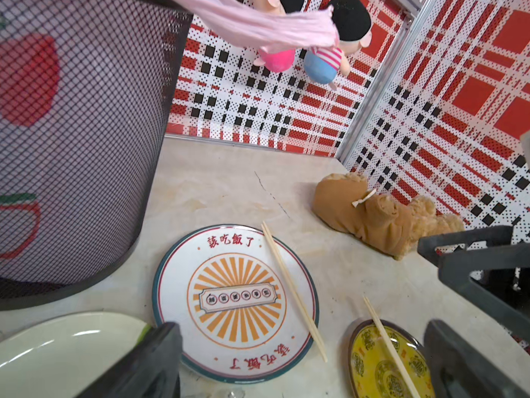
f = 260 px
State the up/down offset of the yellow dish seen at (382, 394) from the gripper's pointing line in the tool frame. (in centimetres) Answer: Should be 25.5 centimeters down.
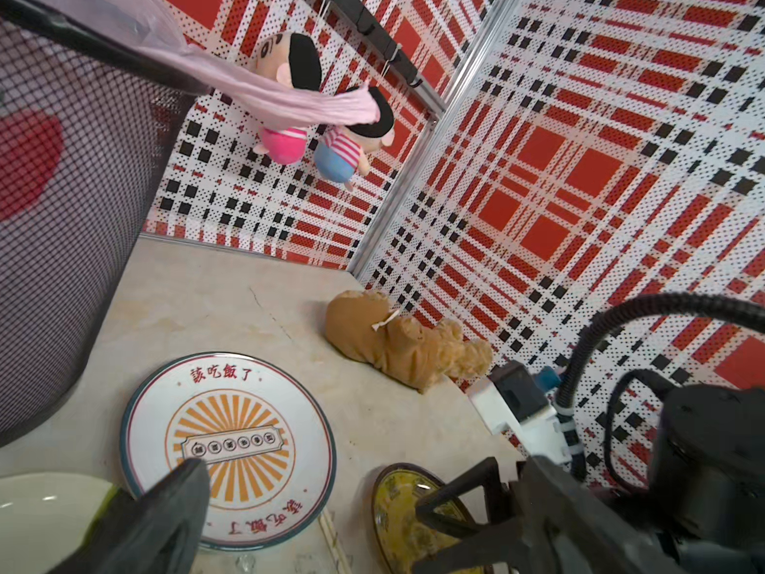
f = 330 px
State the up/down offset of the yellow plate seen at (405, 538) from the gripper's pointing line in the tool frame. (in centimetres) Answer: Should be 28.3 centimeters down.
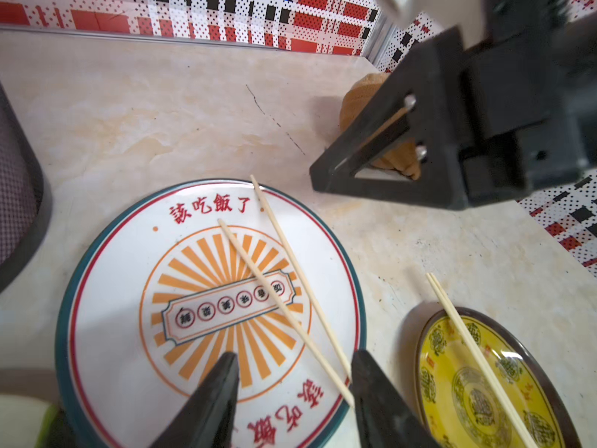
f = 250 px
State the up/down offset of the yellow dish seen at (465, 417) from the gripper's pointing line in the tool frame. (in centimetres) Answer: Should be 13.4 centimeters down.
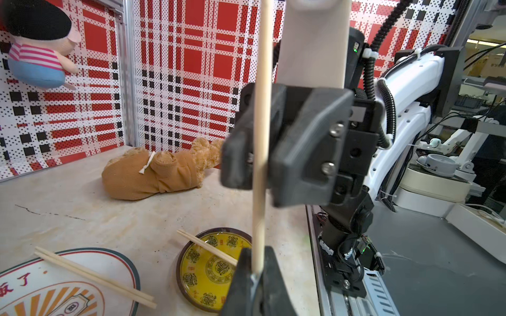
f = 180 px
State the up/down offset of the yellow dish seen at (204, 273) from the gripper's pointing line in the tool frame. (in centimetres) Answer: Should be 20.8 centimeters down.
